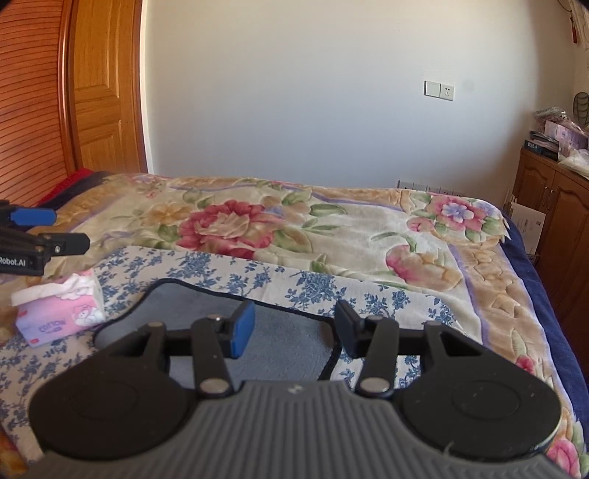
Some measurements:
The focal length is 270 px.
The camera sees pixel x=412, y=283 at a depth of 0.45 meters.
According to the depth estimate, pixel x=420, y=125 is 1.25 meters from the camera.
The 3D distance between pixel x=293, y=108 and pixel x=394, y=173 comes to 0.67 meters.
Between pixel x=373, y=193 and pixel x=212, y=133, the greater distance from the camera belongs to pixel x=212, y=133.
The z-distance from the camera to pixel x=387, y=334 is 0.08 meters.
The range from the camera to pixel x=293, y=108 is 1.38 meters.
